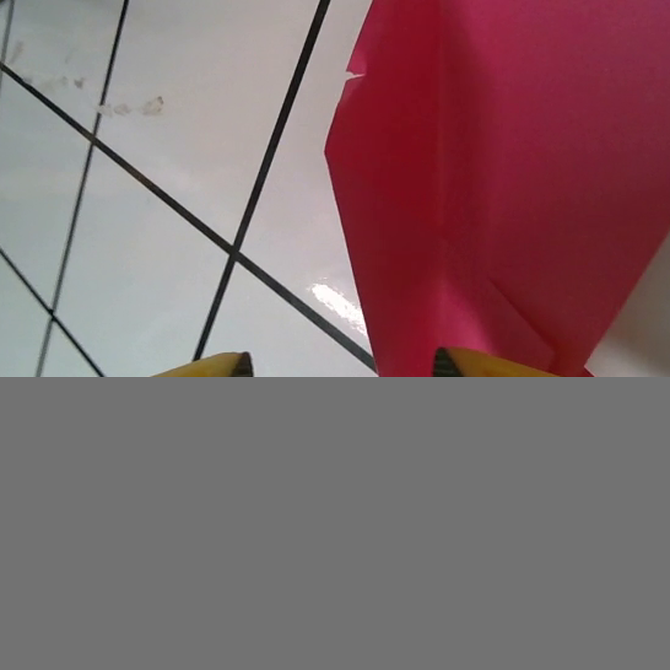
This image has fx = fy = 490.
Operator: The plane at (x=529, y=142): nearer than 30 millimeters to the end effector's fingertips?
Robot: no
